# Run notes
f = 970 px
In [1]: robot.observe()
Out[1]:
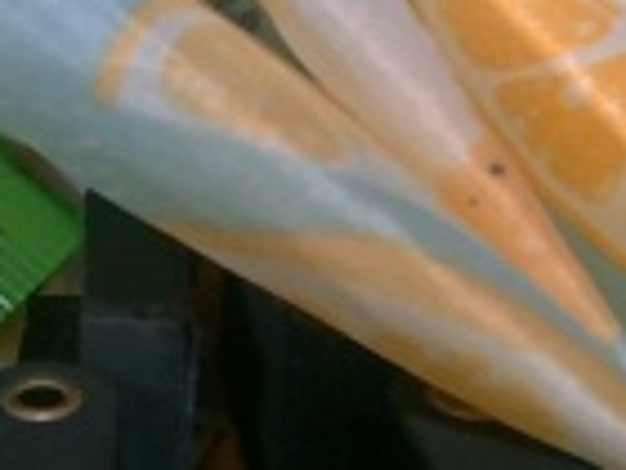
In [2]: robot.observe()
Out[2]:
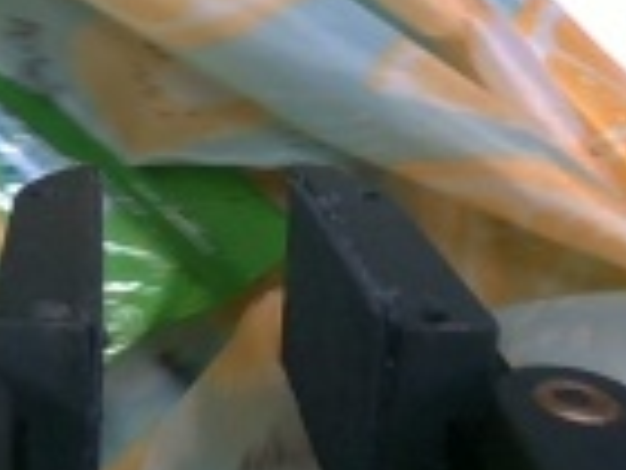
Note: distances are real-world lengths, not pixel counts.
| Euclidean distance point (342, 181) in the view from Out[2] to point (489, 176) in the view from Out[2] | 26 millimeters. |
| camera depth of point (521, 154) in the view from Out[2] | 125 millimeters. |
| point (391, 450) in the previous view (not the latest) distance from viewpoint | 72 millimeters. |
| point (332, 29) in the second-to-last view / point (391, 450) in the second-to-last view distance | 30 millimeters. |
